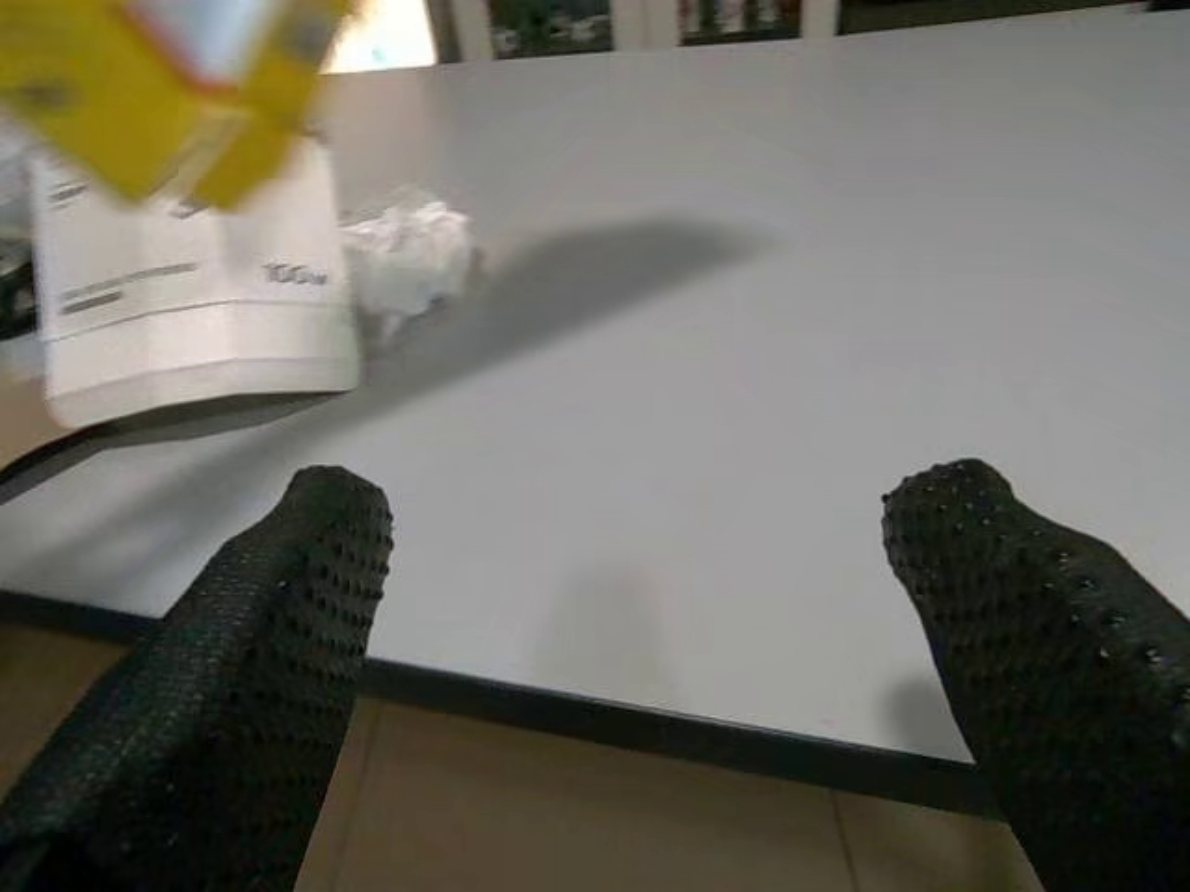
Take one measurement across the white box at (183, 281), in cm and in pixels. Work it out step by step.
True size ≈ 10.2 cm
Opposite edges: (38, 293), (348, 268)
Size in the image = sqrt((348 - 38)^2 + (293 - 268)^2) = 311 px
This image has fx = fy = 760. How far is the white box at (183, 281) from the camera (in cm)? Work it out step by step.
Distance = focal length * true size / size in the image = 760 * 10.2 / 311 = 24.9 cm
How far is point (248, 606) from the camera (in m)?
0.066
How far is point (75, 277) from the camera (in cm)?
25.0
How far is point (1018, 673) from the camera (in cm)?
7.4
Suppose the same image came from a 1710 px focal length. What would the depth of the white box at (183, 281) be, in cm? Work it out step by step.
Distance = focal length * true size / size in the image = 1710 * 10.2 / 311 = 56.1 cm
